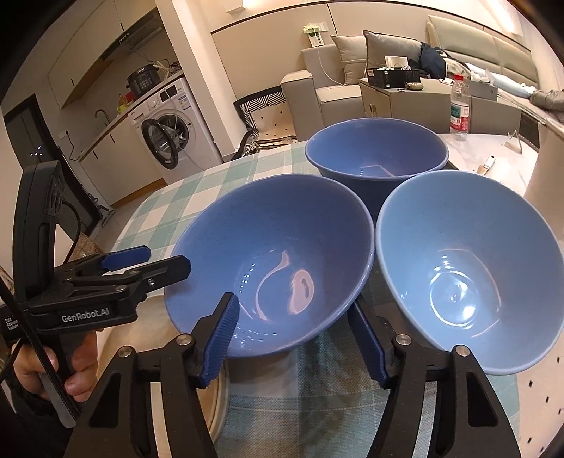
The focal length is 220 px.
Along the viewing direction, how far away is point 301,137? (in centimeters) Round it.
125 cm
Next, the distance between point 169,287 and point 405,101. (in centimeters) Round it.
78 cm
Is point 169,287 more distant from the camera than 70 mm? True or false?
true
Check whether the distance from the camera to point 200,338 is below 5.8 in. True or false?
true
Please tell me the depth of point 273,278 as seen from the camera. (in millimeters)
206 mm
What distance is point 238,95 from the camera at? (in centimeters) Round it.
163 cm
